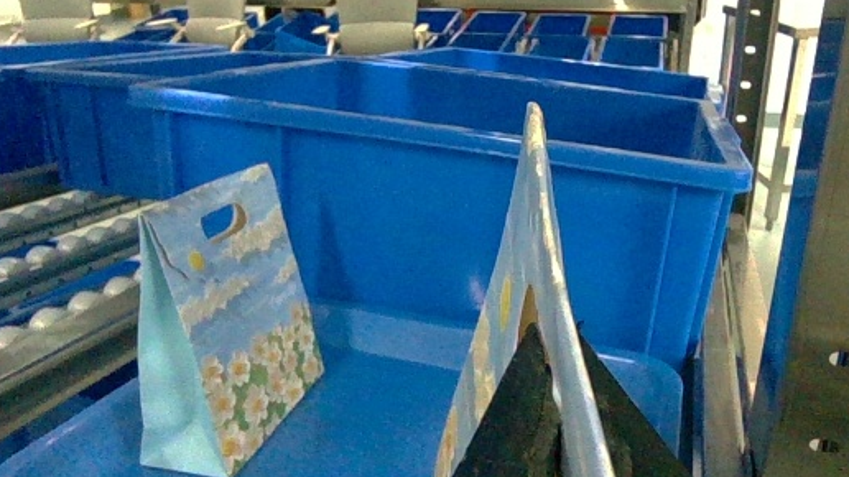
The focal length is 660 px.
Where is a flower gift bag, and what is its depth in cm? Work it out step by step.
Location: (227, 346)
Edges: (227, 177), (233, 476)
Size in pixels = √((233 − 227)² + (476 − 177)²) = 299 px
True size ≈ 17.1 cm
Distance from the camera = focal length × true size / size in pixels = 660 × 17.1 / 299 = 37.7 cm
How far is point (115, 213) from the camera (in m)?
0.920
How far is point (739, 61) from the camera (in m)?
0.865
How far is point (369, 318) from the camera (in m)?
0.507
